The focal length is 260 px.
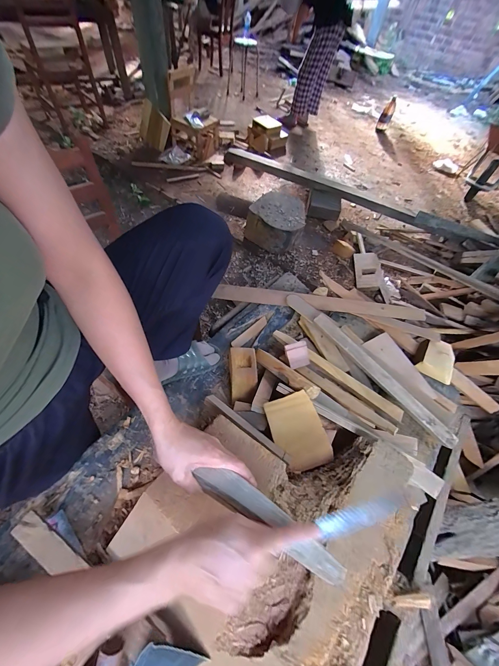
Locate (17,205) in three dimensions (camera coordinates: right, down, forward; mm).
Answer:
(-183, -101, 207)

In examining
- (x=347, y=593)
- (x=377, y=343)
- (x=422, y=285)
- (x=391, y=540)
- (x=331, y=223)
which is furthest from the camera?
(x=331, y=223)

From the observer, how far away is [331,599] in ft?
1.19

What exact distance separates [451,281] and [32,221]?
1936 mm

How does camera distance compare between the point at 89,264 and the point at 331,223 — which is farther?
the point at 331,223

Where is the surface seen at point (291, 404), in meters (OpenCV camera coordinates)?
(0.090, 0.150, 0.554)

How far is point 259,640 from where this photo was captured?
36.3 centimetres

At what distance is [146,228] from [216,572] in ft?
1.45

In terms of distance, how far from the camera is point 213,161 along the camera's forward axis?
7.579ft

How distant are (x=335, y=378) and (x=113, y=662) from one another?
615 mm

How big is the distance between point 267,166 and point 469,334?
1.86m

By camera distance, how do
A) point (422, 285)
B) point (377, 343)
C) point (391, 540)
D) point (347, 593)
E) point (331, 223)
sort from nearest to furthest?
point (347, 593)
point (391, 540)
point (377, 343)
point (422, 285)
point (331, 223)

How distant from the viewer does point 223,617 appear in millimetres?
375

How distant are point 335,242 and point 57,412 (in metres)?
1.95

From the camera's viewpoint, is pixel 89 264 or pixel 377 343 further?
pixel 377 343

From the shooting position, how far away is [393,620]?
51.4cm

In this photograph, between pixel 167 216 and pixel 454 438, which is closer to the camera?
pixel 167 216

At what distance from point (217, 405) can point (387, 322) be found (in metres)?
0.57

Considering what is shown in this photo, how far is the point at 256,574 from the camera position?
28.6cm

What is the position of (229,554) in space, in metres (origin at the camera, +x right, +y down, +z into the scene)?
(-0.022, 0.239, 0.283)

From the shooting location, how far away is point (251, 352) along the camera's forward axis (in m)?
0.68

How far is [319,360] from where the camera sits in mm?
694

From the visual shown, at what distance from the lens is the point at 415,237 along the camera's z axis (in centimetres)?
206.4
